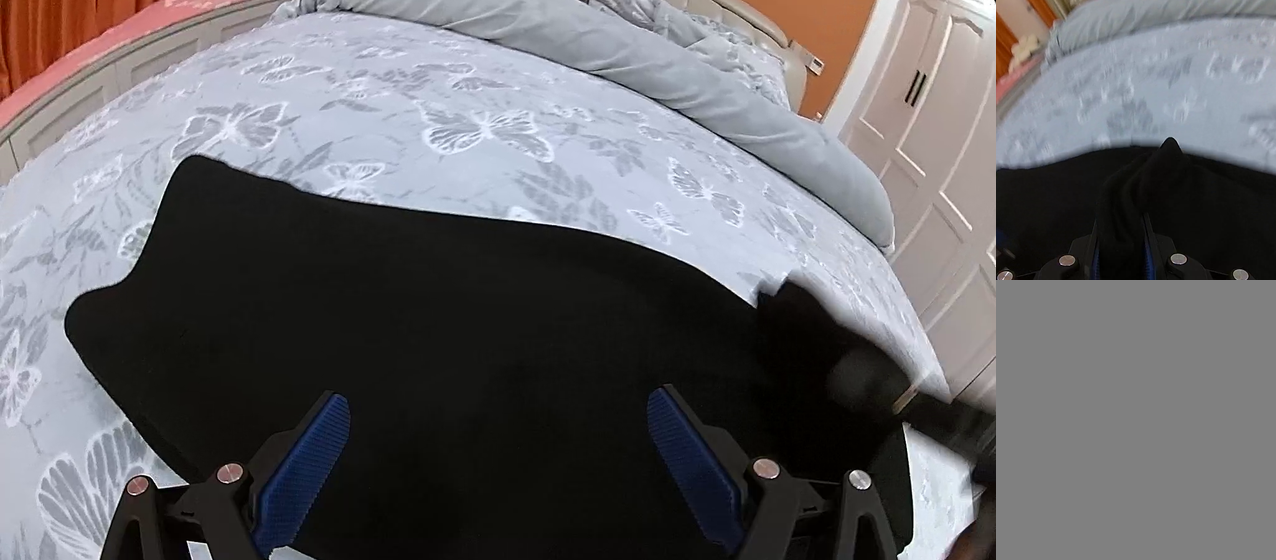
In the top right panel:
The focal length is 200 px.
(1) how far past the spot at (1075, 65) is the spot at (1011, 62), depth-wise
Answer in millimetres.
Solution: 1175 millimeters
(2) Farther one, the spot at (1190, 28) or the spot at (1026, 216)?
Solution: The spot at (1190, 28)
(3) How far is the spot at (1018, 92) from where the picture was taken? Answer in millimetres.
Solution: 1567 millimeters
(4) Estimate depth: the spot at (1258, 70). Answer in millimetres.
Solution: 319 millimeters
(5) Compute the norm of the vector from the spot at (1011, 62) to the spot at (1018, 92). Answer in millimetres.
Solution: 749 millimeters
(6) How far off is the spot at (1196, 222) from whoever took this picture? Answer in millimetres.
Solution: 156 millimeters
